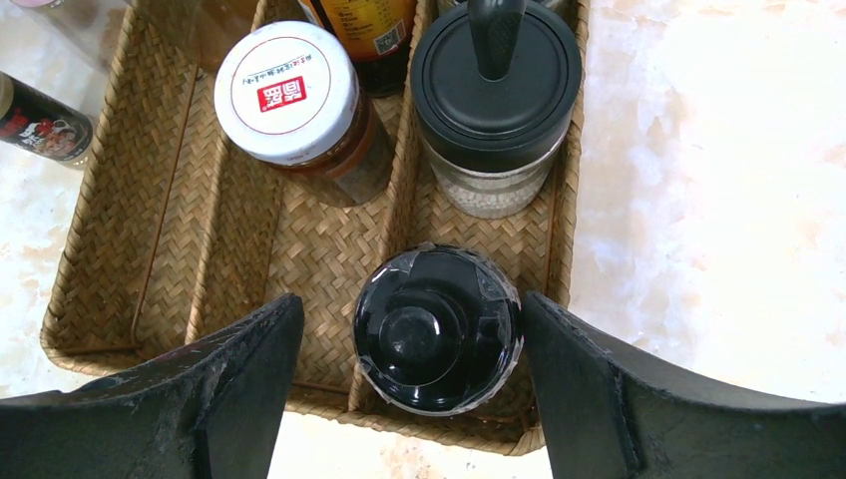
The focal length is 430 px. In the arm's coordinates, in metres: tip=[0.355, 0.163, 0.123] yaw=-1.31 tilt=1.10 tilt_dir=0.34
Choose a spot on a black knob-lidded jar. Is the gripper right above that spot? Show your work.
Black knob-lidded jar: pixel (436, 328)
Going straight down, the gripper lands at: (411, 301)
Gap right in the image ≈ 0.010 m
Gap up in the image ≈ -0.010 m
Image right, in the arm's axes = (cos(yaw), sin(yaw)) = (cos(-1.31), sin(-1.31)) = (0.258, -0.966)
Image up, in the arm's axes = (-sin(yaw), cos(yaw)) = (0.966, 0.258)
Move = gap right · image right + gap up · image up = 0.010 · (0.258, -0.966) + (-0.010) · (0.966, 0.258) = (-0.007, -0.012) m
Goal = tip + move = (0.355, 0.163) + (-0.007, -0.012) = (0.348, 0.151) m
Distance to move = √((-0.007)² + (-0.012)²) = 0.014 m
Lined up (within 0.02 m)? 0.014 < 0.02, so yes
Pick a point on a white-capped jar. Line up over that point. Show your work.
White-capped jar: pixel (294, 110)
Going straight down, the gripper lands at: (411, 301)
Gap right in the image ≈ -0.050 m
Gap up in the image ≈ 0.079 m
Image right, in the arm's axes = (cos(yaw), sin(yaw)) = (cos(-1.31), sin(-1.31)) = (0.258, -0.966)
Image up, in the arm's axes = (-sin(yaw), cos(yaw)) = (0.966, 0.258)
Move = gap right · image right + gap up · image up = -0.050 · (0.258, -0.966) + 0.079 · (0.966, 0.258) = (0.063, 0.069) m
Goal = tip + move = (0.355, 0.163) + (0.063, 0.069) = (0.418, 0.232) m
Distance to move = √(0.063² + 0.069²) = 0.093 m
Lined up before the move (within 0.02 m)? 0.093 ≥ 0.02, so no
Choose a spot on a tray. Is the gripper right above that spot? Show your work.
Tray: pixel (154, 298)
Going straight down, the gripper lands at: (411, 301)
Gap right in the image ≈ -0.183 m
Gap up in the image ≈ 0.012 m
Image right, in the arm's axes = (cos(yaw), sin(yaw)) = (cos(-1.31), sin(-1.31)) = (0.258, -0.966)
Image up, in the arm's axes = (-sin(yaw), cos(yaw)) = (0.966, 0.258)
Move = gap right · image right + gap up · image up = -0.183 · (0.258, -0.966) + 0.012 · (0.966, 0.258) = (-0.036, 0.180) m
Goal = tip + move = (0.355, 0.163) + (-0.036, 0.180) = (0.319, 0.343) m
Distance to move = √((-0.036)² + 0.180²) = 0.184 m
Lined up (within 0.02 m)? 0.184 ≥ 0.02, so no
